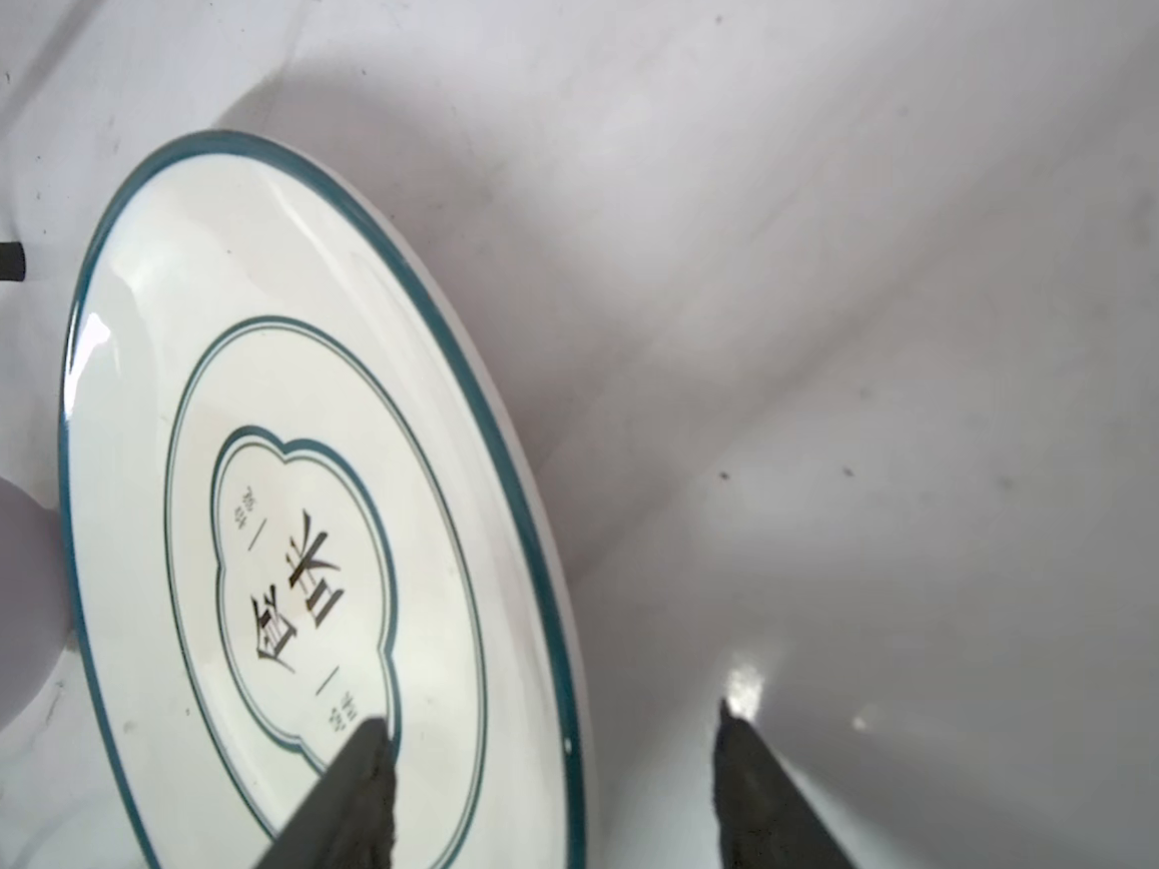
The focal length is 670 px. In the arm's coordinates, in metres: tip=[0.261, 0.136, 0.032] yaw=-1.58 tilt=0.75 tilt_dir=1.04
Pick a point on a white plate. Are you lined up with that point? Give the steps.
White plate: at (318, 552)
Spot straight below the gripper: (545, 749)
Offset right in the picture ≈ -0.080 m
Offset up in the picture ≈ 0.004 m
Picture right, in the arm's axes = (cos(yaw), sin(yaw)) = (cos(-1.58), sin(-1.58)) = (-0.009, -1.000)
Picture up, in the arm's axes = (-sin(yaw), cos(yaw)) = (1.000, -0.009)
Move = offset right × picture right + offset up × picture up = -0.080 × (-0.009, -1.000) + 0.004 × (1.000, -0.009) = (0.005, 0.080) m
New position = tip + move = (0.261, 0.136) + (0.005, 0.080) = (0.266, 0.216) m
Distance to move = √(0.005² + 0.080²) = 0.080 m
Lined up (within 0.02 m)? 0.080 ≥ 0.02, so no
